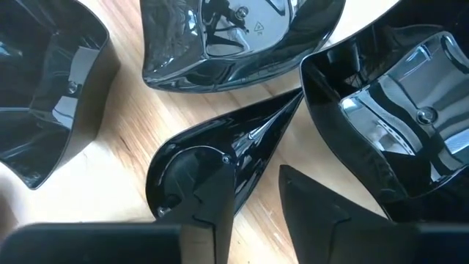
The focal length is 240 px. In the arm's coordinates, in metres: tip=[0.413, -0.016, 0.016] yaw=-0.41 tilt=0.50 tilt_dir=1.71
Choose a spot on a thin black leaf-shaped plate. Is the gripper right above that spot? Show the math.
Thin black leaf-shaped plate: pixel (235, 139)
Spot straight below the gripper: (257, 173)
Gap right in the image ≈ -0.009 m
Gap up in the image ≈ 0.016 m
Image right, in the arm's axes = (cos(yaw), sin(yaw)) = (cos(-0.41), sin(-0.41)) = (0.917, -0.399)
Image up, in the arm's axes = (-sin(yaw), cos(yaw)) = (0.399, 0.917)
Move = gap right × image right + gap up × image up = -0.009 × (0.917, -0.399) + 0.016 × (0.399, 0.917) = (-0.002, 0.018) m
New position = tip + move = (0.413, -0.016) + (-0.002, 0.018) = (0.411, 0.002) m
Distance to move = √((-0.002)² + 0.018²) = 0.018 m
Lined up (within 0.02 m)? 0.018 < 0.02, so yes
